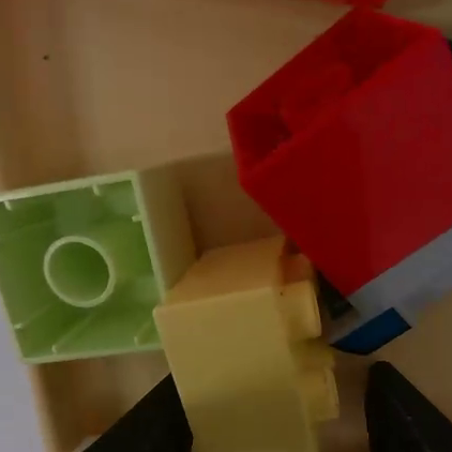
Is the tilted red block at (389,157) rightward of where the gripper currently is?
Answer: yes
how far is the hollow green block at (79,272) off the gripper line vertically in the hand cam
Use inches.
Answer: 1.2 in up
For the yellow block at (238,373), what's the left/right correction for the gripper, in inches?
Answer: 0.3 in left
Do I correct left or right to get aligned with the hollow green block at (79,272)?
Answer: left
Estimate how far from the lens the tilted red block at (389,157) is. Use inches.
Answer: approximately 2.3 in
